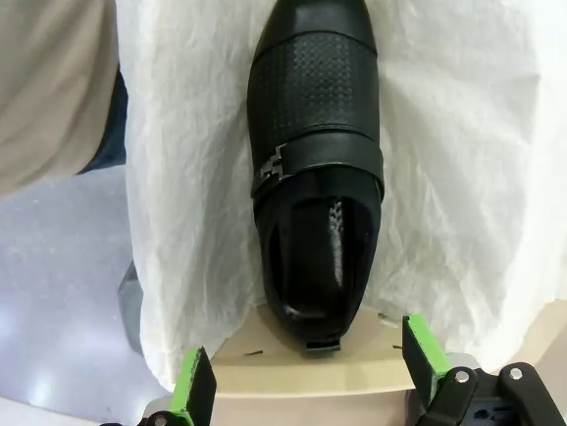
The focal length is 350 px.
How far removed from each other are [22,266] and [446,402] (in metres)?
1.597

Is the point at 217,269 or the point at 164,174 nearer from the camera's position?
the point at 164,174

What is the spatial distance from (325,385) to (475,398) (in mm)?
143

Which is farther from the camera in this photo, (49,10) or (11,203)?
(11,203)

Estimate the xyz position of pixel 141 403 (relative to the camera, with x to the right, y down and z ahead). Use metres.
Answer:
(-0.659, 0.870, 1.380)

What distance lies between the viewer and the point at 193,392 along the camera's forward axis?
0.329ft

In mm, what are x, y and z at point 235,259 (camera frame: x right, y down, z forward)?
(-35, 34, 256)

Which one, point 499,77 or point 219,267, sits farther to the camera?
point 219,267

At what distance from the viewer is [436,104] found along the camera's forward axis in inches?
7.87

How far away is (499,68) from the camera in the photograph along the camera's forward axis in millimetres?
162

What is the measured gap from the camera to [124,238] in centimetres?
117.8

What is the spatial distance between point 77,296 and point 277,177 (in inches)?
54.03

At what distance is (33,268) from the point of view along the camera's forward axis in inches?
46.98

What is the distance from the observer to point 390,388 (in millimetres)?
204

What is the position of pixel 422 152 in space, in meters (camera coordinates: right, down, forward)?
(0.091, -0.041, 0.219)

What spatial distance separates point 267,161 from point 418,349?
132 mm

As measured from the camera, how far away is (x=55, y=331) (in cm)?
127.6

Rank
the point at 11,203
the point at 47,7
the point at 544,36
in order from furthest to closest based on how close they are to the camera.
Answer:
the point at 11,203
the point at 47,7
the point at 544,36

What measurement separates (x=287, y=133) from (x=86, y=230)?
47.69 inches

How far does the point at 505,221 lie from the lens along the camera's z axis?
0.597ft

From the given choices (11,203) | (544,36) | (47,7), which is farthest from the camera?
(11,203)

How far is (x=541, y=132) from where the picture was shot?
167mm

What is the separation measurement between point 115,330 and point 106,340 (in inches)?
3.12
